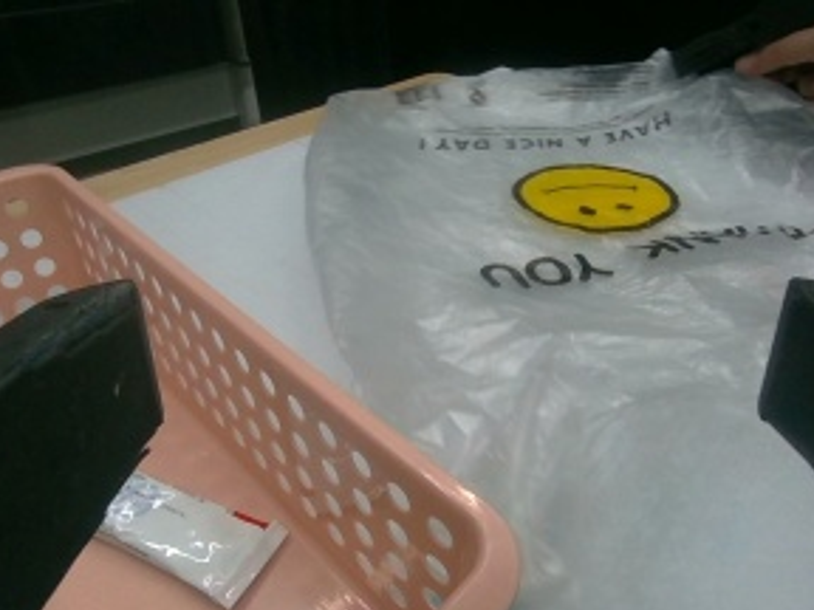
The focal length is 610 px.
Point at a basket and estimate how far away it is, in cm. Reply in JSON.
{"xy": [382, 594], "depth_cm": 19.4}
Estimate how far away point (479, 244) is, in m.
0.386
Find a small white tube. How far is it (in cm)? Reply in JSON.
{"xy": [202, 543], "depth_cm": 21.2}
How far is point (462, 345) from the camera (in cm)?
31.1
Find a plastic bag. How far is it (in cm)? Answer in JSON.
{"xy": [552, 340], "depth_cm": 31.5}
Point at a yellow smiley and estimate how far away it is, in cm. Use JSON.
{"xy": [597, 199], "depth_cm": 42.4}
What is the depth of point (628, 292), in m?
0.347
